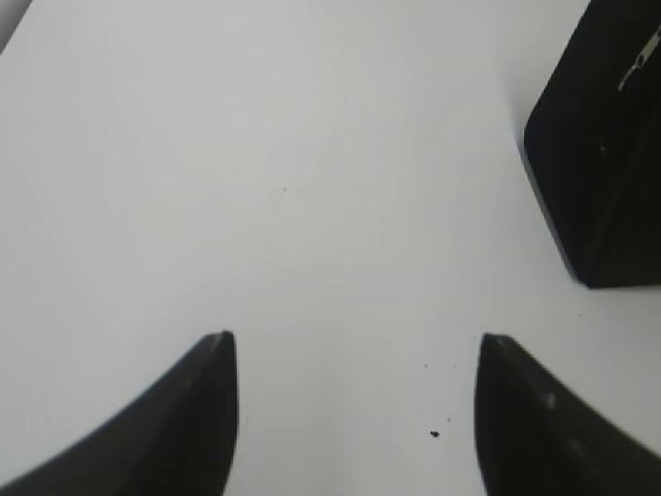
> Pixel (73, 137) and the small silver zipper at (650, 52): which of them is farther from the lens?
pixel (73, 137)
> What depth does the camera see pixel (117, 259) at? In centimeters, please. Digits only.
45.7
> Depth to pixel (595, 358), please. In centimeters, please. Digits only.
40.7
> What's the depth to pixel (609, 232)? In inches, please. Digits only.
15.5
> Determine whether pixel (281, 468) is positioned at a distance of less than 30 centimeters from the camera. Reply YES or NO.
NO
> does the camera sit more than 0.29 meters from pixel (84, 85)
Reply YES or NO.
YES
